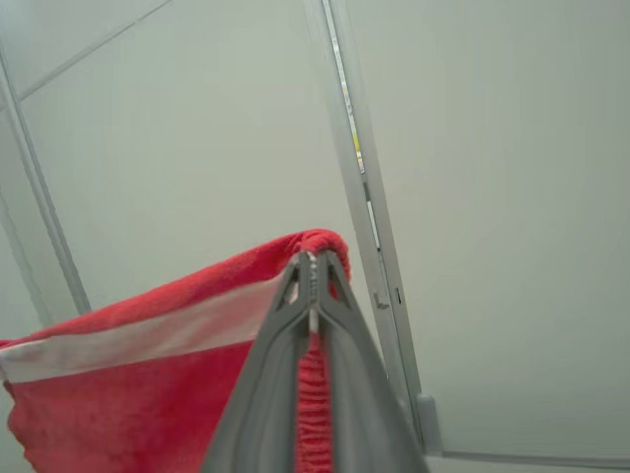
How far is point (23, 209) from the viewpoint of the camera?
0.877 meters

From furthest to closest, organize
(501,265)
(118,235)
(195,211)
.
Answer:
(118,235) → (195,211) → (501,265)

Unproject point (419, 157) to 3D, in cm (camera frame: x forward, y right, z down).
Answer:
(55.9, 18.0, -13.6)

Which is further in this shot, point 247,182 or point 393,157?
point 247,182

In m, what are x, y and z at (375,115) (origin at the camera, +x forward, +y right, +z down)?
(0.561, 0.106, -0.209)

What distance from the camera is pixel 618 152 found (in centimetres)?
46.8

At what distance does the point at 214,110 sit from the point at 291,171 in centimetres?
21.1

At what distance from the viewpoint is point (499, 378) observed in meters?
0.621

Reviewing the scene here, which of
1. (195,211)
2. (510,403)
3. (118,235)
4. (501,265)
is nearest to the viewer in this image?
(501,265)

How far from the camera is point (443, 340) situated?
2.073 feet

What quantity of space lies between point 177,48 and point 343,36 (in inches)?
14.00

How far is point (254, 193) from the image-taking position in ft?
2.248

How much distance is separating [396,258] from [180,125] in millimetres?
540

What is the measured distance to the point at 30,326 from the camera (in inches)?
34.65

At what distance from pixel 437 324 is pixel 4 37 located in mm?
1258

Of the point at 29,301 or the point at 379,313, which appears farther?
the point at 29,301

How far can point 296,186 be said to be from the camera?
651mm

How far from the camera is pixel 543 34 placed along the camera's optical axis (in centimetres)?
46.1

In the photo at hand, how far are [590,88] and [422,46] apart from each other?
0.248 m

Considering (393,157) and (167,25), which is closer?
(393,157)

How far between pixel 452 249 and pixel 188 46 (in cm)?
65.4

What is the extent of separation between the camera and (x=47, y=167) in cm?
86.6

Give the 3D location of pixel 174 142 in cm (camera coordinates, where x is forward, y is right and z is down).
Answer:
(71.1, -31.5, -21.1)
